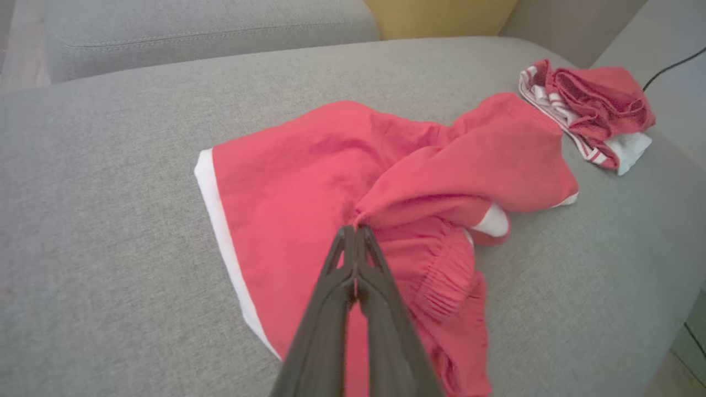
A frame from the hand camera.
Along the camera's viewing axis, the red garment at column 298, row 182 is 18 centimetres out.
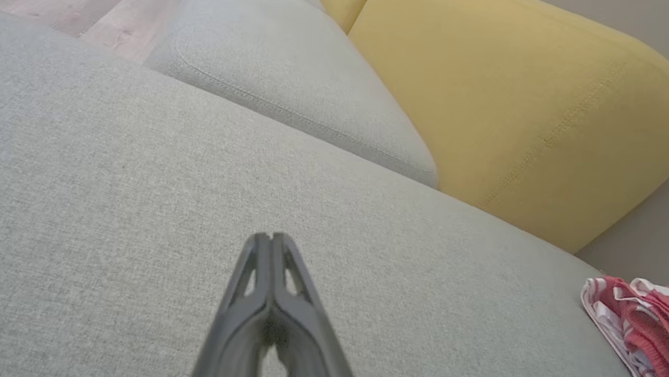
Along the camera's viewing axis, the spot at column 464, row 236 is 45 centimetres out.
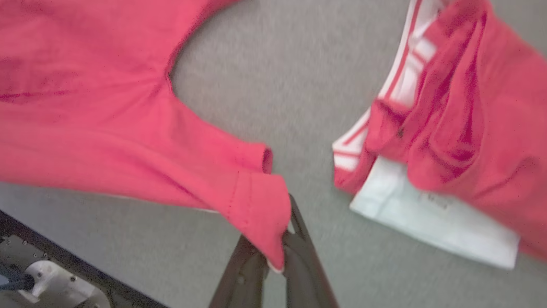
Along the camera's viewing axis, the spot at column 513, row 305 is 19 centimetres out.
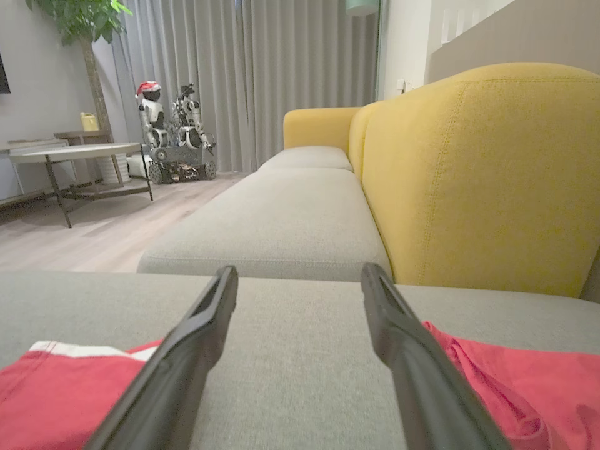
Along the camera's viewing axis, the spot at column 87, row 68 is 305 centimetres out.
